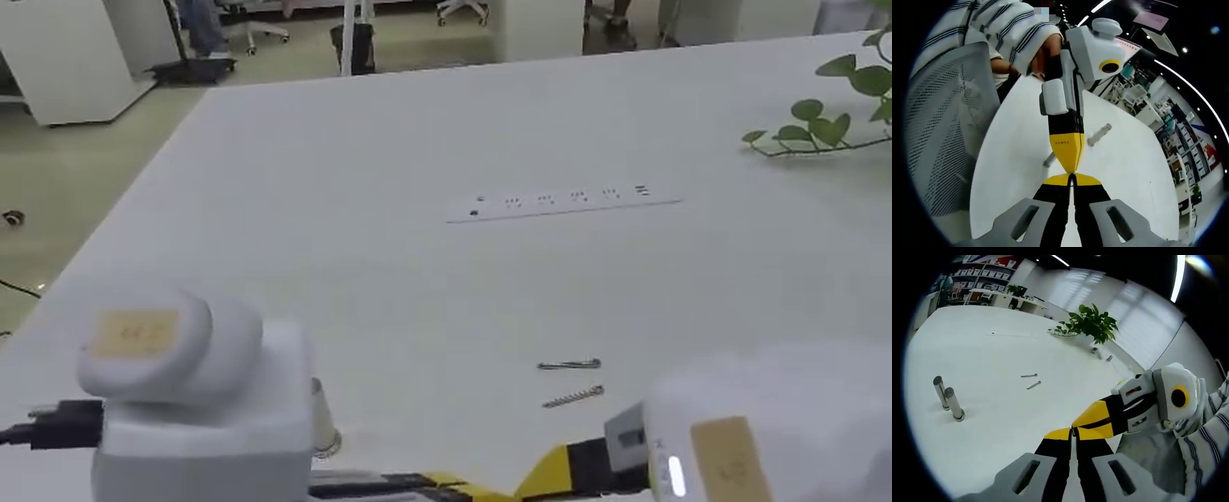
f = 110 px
Can you see whether point 991,194 or point 1036,165 is farther from the camera?
=> point 1036,165
Can you see whether point 1020,133 or point 1030,41 is farther from the camera?
=> point 1020,133
Can you see whether point 1006,177 or point 1068,93 is farther from the camera?
=> point 1006,177
Determine whether point 1139,94 is positioned at a distance of less than 90 centimetres from the camera. (yes/no)
=> no
